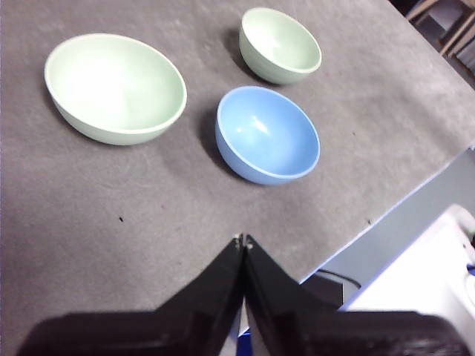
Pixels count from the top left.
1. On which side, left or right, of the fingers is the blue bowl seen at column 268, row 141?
right
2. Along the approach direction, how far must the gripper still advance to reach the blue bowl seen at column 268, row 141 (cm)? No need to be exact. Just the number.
33
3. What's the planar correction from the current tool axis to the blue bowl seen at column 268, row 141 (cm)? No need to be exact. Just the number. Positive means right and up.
[3, -4]
